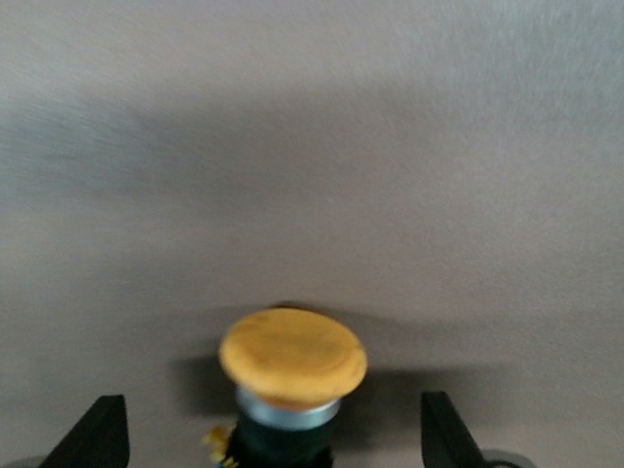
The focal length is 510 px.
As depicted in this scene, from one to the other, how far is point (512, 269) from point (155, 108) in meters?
0.11

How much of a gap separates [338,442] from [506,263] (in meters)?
0.08

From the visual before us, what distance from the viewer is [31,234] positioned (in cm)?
15.8

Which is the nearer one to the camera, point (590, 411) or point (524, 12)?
point (524, 12)

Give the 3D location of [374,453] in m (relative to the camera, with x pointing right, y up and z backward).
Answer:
(0.021, -0.072, -0.168)

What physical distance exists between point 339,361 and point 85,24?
0.12 meters

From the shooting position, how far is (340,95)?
0.454 feet

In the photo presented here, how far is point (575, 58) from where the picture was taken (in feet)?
0.43

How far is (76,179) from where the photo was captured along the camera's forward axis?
152 millimetres

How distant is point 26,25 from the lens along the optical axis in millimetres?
141

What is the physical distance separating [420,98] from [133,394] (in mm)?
131

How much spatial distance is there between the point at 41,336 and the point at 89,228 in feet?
0.14

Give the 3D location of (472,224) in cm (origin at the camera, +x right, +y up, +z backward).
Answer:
(4.6, 0.3, -14.4)

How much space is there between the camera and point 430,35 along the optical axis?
13.2 centimetres

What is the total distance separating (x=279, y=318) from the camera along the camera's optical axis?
0.477ft

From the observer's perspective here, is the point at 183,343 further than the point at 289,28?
Yes

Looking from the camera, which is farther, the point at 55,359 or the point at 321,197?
the point at 55,359

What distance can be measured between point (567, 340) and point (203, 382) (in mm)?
114

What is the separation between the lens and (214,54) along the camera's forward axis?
0.454 feet

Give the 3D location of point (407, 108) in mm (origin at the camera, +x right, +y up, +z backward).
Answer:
(26, 34, -138)

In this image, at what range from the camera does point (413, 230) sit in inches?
5.76
